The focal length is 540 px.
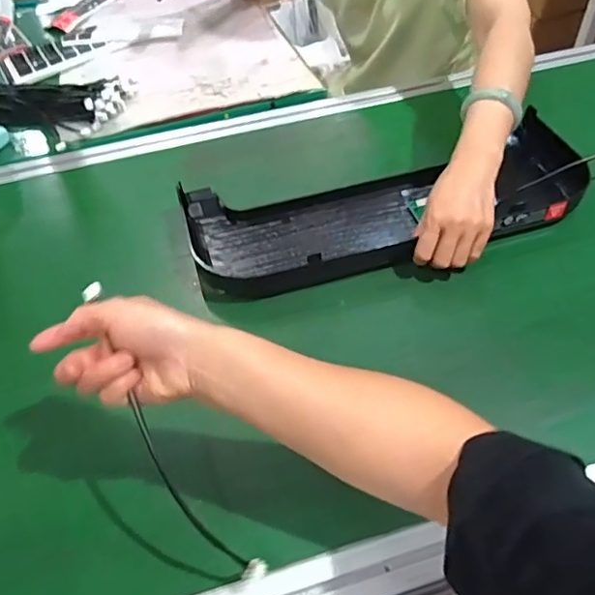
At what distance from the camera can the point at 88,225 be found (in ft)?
2.31

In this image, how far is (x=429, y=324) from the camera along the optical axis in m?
0.60

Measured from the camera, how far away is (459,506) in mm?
319

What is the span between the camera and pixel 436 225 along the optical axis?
1.878 feet

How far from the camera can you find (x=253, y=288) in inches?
23.34

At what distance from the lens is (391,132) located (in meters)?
0.78

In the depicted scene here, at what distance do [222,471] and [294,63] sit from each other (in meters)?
0.72

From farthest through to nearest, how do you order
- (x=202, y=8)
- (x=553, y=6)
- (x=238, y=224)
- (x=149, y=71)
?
(x=553, y=6) > (x=202, y=8) > (x=149, y=71) > (x=238, y=224)

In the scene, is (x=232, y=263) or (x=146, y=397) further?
(x=232, y=263)

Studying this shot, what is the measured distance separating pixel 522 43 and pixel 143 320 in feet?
1.89

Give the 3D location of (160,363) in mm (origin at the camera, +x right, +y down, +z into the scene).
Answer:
(-93, 44, 363)

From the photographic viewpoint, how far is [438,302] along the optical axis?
0.60 m

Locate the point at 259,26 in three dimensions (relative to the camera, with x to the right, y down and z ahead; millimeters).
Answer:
(-72, -519, 1026)

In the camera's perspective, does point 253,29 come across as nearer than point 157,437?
No

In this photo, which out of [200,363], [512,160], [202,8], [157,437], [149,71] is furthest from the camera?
[202,8]

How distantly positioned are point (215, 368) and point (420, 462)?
0.14 metres

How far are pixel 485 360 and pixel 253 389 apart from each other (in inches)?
13.91

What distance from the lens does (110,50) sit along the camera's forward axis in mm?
984

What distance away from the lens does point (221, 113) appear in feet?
2.80

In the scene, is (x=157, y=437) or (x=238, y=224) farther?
(x=238, y=224)

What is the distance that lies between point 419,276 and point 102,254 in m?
0.40

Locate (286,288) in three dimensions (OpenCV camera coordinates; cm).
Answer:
(-1.2, -1.0, 59.1)

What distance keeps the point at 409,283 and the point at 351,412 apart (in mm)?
287
